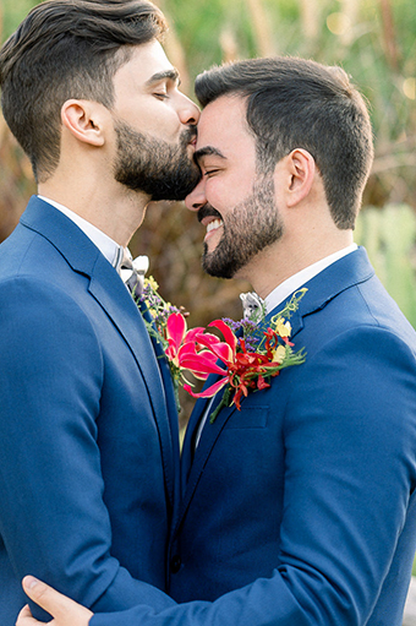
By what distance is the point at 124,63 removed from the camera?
2110mm

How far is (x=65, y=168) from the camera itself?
2.11 meters

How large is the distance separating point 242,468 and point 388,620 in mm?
389

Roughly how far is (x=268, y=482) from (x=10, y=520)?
46 cm

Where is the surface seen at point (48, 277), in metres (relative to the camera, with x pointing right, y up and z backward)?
(-0.28, 0.06, -1.88)

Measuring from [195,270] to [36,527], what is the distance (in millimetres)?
2915

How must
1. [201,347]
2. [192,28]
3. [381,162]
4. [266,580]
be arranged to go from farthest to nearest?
[192,28] → [381,162] → [201,347] → [266,580]

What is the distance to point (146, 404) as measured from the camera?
77.9 inches

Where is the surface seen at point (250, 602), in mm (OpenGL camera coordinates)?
(66, -453, -1698)

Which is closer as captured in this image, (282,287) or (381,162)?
(282,287)

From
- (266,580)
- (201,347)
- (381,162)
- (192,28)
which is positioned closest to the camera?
(266,580)

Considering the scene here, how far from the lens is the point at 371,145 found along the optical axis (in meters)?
2.12

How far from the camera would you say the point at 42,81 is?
2.09 meters

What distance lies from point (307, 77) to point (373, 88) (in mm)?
3166

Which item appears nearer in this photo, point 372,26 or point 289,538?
point 289,538

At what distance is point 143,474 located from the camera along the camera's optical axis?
1.95 m

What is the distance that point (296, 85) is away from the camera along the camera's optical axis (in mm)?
2073

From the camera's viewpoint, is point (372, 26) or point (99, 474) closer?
point (99, 474)

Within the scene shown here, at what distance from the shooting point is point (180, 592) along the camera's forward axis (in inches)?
80.0

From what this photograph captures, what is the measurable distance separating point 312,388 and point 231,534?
0.33 meters

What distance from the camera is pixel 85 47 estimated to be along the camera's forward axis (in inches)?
82.2

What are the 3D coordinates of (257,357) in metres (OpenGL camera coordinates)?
(0.09, -0.08, -1.93)

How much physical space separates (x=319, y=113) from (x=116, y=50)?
0.41 metres
